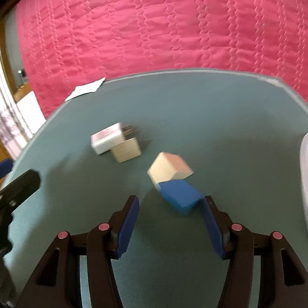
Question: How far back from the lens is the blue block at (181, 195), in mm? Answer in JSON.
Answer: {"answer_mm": 116}

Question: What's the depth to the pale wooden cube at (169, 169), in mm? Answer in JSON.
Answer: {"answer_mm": 130}

